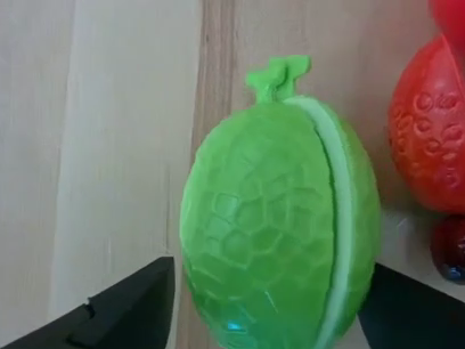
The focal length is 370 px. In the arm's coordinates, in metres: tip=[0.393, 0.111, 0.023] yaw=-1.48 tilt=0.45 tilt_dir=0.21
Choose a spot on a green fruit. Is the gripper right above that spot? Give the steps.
Green fruit: pixel (279, 218)
Where the gripper would land: (265, 273)
Gap right in the image: about 0.002 m
Gap up in the image: about 0.014 m
Image right, in the arm's axes = (cos(yaw), sin(yaw)) = (cos(-1.48), sin(-1.48)) = (0.091, -0.996)
Image up, in the arm's axes = (-sin(yaw), cos(yaw)) = (0.996, 0.091)
Move = gap right * image right + gap up * image up = 0.002 * (0.091, -0.996) + 0.014 * (0.996, 0.091) = (0.014, -0.001) m
Target = tip + move = (0.393, 0.111) + (0.014, -0.001) = (0.407, 0.110) m
Distance to move = sqrt(0.014^2 + (-0.001)^2) = 0.014 m
Lined up (within 0.02 m)? 0.014 < 0.02, so yes
